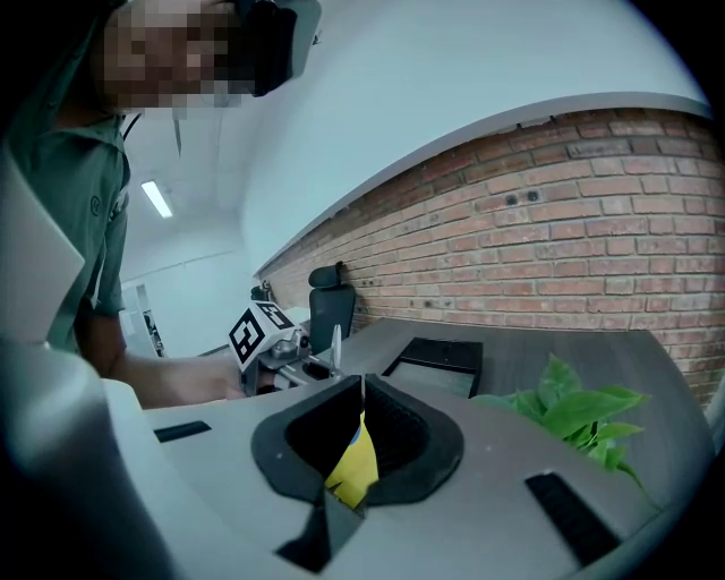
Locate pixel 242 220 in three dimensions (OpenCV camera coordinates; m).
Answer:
(-2.391, -1.414, 2.802)

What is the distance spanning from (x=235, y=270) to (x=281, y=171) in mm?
3066

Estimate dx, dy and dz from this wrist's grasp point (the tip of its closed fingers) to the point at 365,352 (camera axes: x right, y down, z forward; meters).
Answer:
(0.009, 0.181, 0.530)

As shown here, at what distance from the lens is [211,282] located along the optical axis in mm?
2906

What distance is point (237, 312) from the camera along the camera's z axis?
3.27 m

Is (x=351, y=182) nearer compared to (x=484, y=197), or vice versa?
(x=484, y=197)

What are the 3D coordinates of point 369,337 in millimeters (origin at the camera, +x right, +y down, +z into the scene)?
(23, 205, 766)

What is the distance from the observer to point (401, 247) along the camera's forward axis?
2.451 ft

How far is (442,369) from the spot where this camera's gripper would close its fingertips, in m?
0.33

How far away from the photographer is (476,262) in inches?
21.04

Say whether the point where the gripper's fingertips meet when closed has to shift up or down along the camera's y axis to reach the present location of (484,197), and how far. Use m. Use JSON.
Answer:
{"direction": "up", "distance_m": 0.361}

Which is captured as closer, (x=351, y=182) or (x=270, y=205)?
(x=351, y=182)

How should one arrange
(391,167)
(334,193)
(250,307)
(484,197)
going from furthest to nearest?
(334,193)
(391,167)
(484,197)
(250,307)

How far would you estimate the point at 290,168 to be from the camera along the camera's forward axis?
3.326 ft

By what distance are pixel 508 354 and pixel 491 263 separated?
29.6cm

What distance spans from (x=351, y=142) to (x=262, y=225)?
175.2 cm

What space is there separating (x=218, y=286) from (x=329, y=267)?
350.5 cm

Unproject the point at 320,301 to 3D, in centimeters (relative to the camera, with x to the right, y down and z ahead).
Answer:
(-31.2, 6.8, 116.8)

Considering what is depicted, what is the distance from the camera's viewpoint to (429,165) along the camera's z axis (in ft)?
1.75

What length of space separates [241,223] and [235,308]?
182.9 cm

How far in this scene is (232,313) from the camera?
10.497 ft

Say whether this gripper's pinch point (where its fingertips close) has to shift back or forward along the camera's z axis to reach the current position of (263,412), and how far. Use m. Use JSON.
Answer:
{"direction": "back", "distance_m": 0.053}

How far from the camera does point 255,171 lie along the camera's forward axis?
162.5 centimetres

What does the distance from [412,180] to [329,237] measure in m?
0.69

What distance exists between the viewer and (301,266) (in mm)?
1589

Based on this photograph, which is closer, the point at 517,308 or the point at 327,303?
the point at 517,308

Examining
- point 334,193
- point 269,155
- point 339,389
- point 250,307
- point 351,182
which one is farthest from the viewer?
point 269,155
